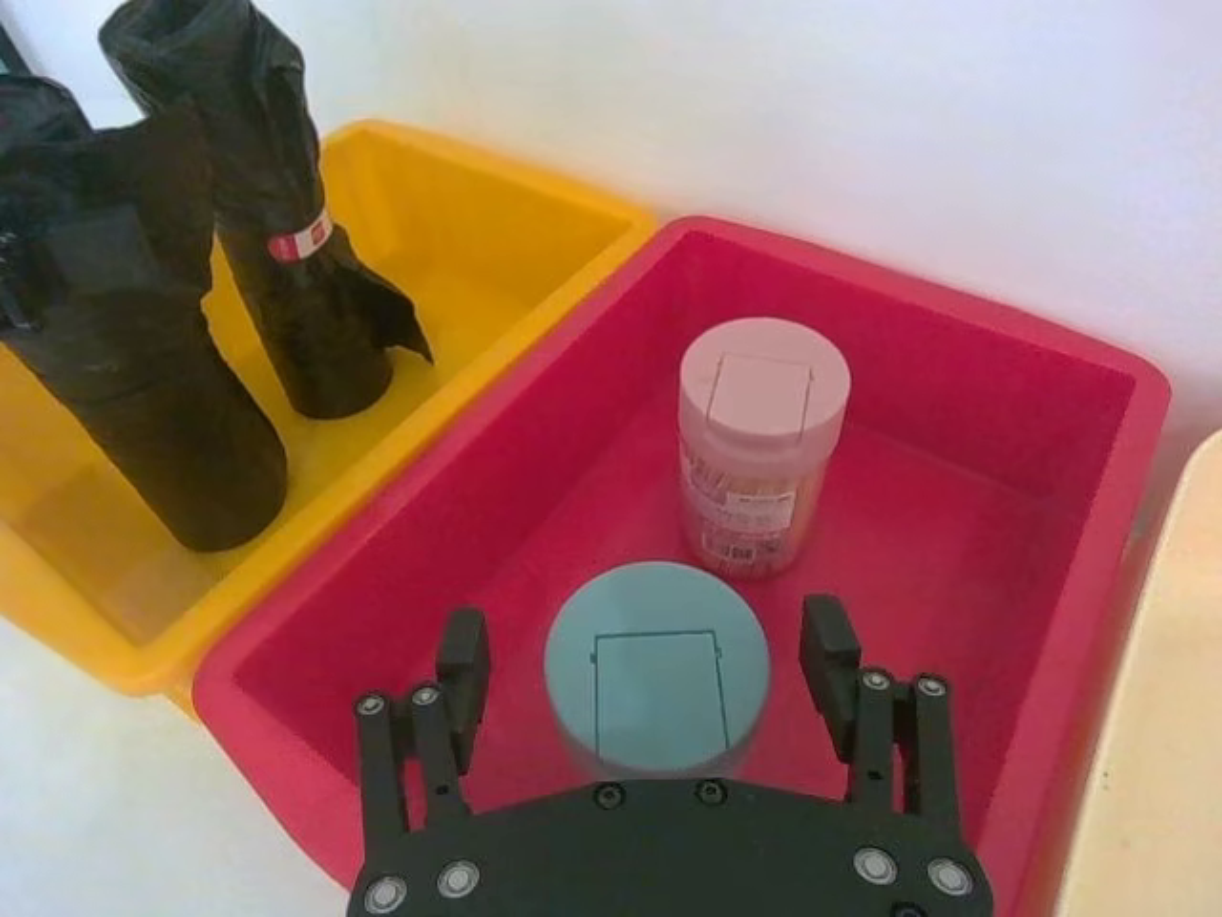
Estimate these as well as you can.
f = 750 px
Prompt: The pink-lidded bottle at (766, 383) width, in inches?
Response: 1.8

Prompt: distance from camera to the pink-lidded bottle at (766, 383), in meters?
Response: 0.216

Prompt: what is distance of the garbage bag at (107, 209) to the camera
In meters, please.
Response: 0.186

